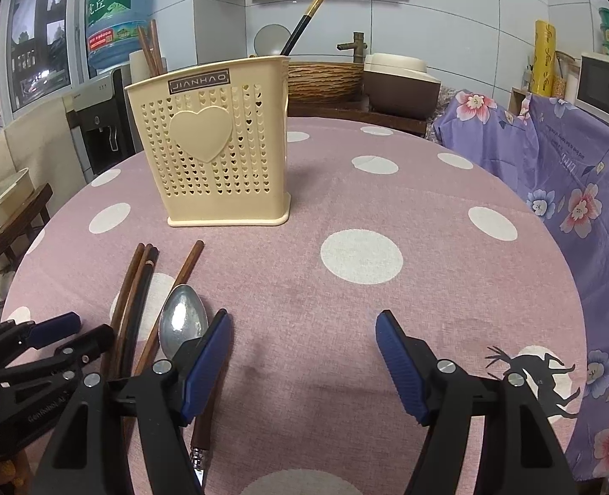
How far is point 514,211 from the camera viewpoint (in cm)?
28.1

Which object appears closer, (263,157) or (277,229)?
(263,157)

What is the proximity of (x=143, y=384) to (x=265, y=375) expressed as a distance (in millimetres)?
91

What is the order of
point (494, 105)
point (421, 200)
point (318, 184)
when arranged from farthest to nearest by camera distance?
point (494, 105) → point (318, 184) → point (421, 200)

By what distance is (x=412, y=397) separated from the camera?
71 mm

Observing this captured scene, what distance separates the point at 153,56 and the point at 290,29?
1.069 metres

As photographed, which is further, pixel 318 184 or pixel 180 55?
pixel 180 55

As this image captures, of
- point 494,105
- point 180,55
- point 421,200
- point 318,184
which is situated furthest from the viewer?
point 180,55

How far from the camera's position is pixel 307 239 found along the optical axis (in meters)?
0.237

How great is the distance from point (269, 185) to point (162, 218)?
0.144 meters

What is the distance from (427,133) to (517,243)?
554mm

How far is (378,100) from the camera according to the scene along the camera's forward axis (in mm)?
650

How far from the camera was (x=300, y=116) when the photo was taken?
731 millimetres

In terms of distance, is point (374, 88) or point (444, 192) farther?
point (374, 88)

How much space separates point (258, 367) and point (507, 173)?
781 mm

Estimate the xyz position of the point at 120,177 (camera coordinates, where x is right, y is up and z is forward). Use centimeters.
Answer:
(-33.9, 12.9, 38.2)

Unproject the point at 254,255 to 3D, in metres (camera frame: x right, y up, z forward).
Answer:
(-0.043, -0.007, 0.223)

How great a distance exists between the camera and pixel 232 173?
8.60 inches

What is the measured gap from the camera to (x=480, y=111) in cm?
54.6

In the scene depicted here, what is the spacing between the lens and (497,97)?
0.811m

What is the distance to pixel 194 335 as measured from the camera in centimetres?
15.0

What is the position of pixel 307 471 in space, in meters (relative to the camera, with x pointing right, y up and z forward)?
(0.002, -0.115, 0.098)

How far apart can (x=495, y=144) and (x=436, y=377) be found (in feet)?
2.536
